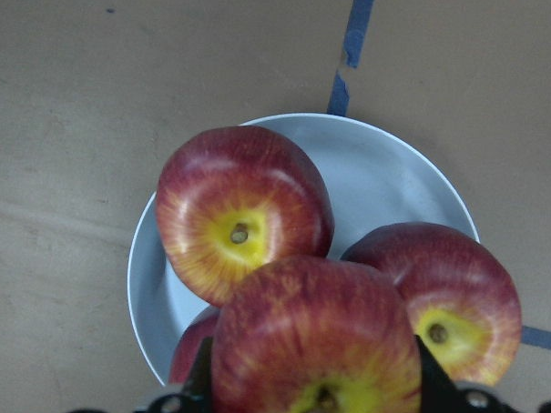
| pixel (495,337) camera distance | 16.1 centimetres |
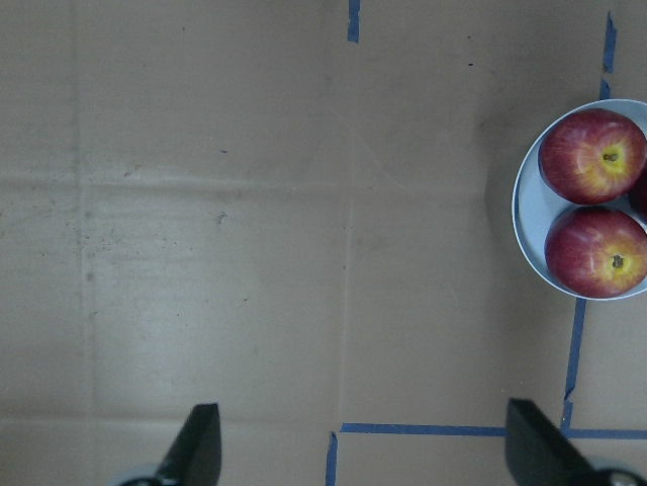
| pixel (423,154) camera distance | 43.3 centimetres |
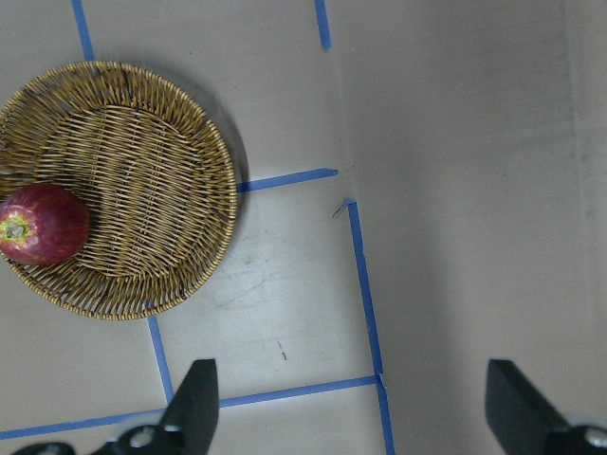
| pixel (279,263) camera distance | 47.4 centimetres |
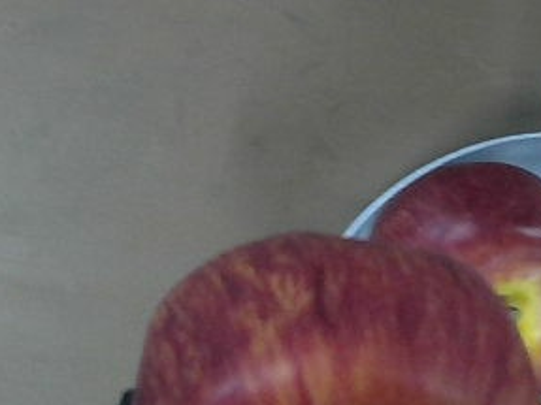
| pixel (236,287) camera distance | 13.4 centimetres |
